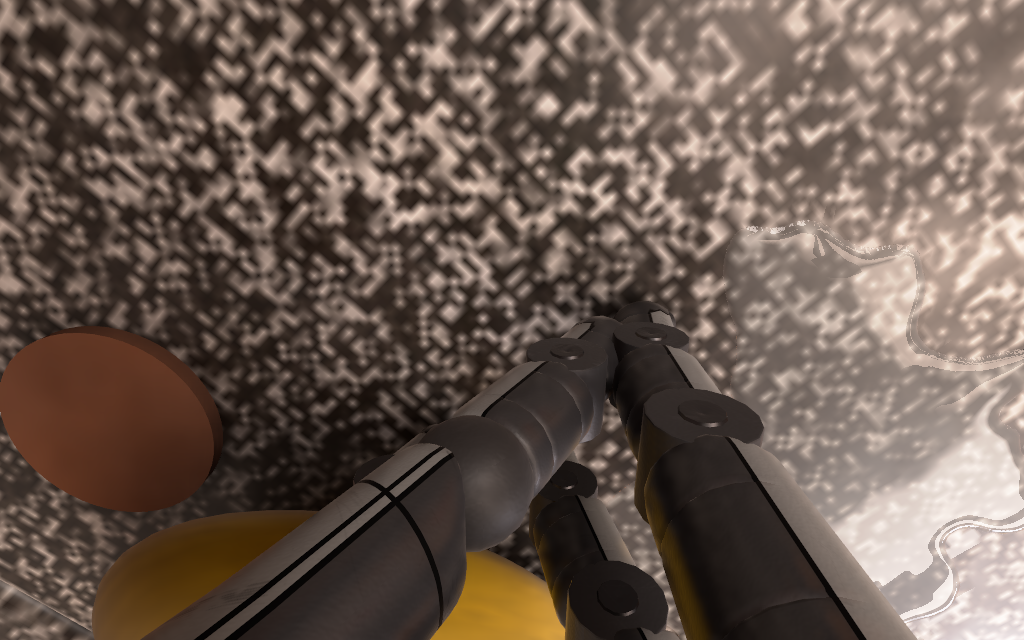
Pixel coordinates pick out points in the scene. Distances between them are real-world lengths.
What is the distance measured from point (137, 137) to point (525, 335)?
107mm

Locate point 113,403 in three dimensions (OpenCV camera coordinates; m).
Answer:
(-0.112, 0.024, 0.146)

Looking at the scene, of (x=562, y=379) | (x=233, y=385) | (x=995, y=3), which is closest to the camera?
(x=562, y=379)

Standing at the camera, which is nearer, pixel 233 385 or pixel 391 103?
pixel 391 103

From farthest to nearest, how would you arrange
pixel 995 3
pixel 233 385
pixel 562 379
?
1. pixel 233 385
2. pixel 995 3
3. pixel 562 379

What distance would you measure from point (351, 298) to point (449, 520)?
0.091m

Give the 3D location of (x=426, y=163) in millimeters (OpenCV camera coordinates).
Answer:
(-21, -38, 126)

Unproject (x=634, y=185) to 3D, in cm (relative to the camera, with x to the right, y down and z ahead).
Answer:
(3.0, -3.3, 12.7)

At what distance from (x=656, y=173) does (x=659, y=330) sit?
40mm

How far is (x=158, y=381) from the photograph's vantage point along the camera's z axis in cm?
14.3

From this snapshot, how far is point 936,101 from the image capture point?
0.119 m

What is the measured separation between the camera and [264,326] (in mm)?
142

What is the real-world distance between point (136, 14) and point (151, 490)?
129mm

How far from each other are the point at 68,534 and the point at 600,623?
0.598ft

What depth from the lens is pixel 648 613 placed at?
0.089m

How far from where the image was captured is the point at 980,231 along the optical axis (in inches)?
5.12

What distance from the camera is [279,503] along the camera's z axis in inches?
6.47

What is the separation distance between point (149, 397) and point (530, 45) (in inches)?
5.42

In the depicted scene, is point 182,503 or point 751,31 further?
point 182,503

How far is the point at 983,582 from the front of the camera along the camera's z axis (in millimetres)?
172

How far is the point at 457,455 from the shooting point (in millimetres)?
70

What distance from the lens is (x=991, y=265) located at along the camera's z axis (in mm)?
133

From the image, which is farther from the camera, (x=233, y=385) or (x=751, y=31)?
(x=233, y=385)
